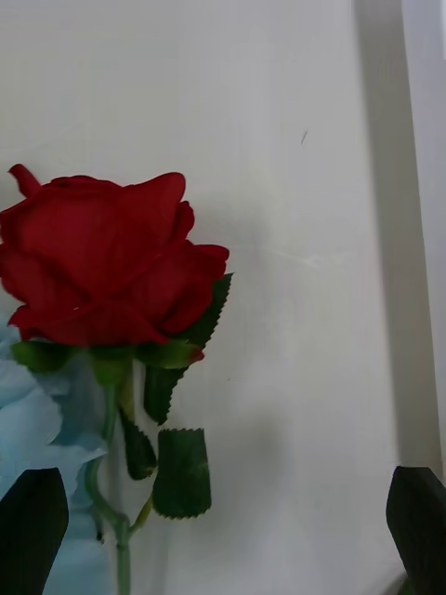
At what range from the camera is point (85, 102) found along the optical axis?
0.550 feet

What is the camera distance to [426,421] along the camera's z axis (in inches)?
6.77

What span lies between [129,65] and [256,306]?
0.125m

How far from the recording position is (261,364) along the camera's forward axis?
0.173m

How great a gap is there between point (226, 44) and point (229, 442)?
0.186m

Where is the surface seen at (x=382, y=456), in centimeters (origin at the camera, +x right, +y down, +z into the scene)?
(7.9, 7.5, 17.4)

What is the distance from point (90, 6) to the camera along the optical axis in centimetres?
16.5

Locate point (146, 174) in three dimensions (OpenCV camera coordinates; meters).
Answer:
(-0.033, -0.058, 0.169)

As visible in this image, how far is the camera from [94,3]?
165 mm

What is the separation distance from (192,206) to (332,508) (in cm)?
15.9

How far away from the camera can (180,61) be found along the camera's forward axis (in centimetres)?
16.5

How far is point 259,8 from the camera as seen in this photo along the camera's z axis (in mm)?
163

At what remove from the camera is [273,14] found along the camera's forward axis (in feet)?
0.535

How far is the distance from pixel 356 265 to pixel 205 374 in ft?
0.284

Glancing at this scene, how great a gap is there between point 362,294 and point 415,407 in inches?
2.36

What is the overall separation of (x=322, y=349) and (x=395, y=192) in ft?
0.259

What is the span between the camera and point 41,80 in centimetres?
16.8

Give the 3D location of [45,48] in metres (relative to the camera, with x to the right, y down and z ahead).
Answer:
(-0.080, -0.116, 0.167)
